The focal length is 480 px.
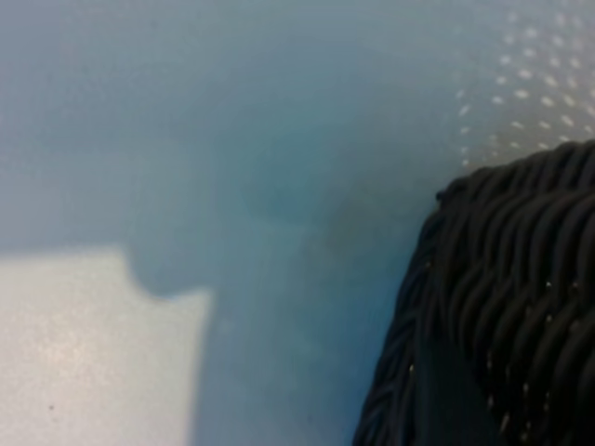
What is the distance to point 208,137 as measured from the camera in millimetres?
131

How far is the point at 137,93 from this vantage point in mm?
121

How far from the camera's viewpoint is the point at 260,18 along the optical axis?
5.01 inches

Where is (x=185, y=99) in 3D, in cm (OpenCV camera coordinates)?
(-3.1, -2.9, 12.5)

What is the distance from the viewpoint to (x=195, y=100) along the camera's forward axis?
4.98 inches

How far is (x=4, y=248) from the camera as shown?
4.67 inches

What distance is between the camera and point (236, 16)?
125 mm

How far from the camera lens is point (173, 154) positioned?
12.8 centimetres

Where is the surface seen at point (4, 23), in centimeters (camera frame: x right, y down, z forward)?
(-6.4, -4.0, 10.4)

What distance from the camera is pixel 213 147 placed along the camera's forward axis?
13.2cm

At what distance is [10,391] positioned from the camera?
131mm

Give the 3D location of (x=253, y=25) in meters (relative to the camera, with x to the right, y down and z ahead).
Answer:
(-0.013, -0.049, 0.127)
